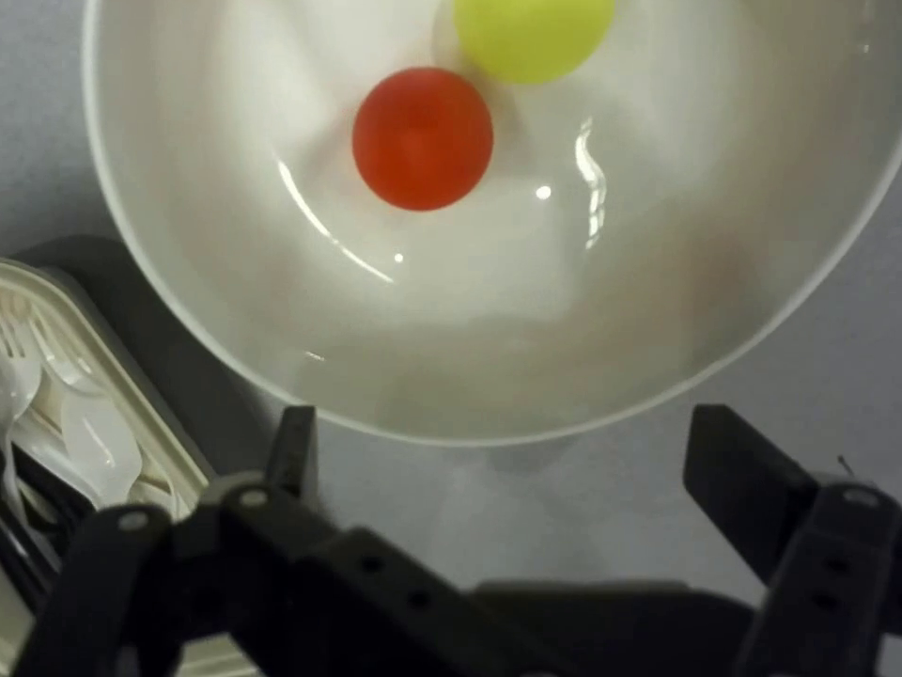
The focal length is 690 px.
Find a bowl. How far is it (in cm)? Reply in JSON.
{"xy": [494, 377], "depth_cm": 21.6}
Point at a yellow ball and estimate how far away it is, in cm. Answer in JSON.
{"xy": [532, 34], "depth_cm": 17.6}
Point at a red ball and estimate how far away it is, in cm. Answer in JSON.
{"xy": [421, 139], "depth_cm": 18.4}
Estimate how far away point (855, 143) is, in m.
0.154
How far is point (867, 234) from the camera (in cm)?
24.7
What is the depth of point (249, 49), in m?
0.197
